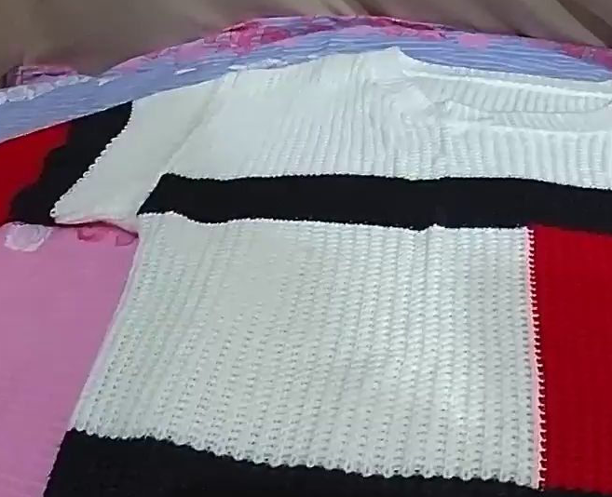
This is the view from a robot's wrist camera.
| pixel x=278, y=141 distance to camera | 39 cm |
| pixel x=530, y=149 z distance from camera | 34 cm |
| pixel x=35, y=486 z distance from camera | 24 cm |
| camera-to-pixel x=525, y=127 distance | 36 cm |
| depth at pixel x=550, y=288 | 25 cm |
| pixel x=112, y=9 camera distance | 61 cm |
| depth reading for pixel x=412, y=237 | 30 cm |
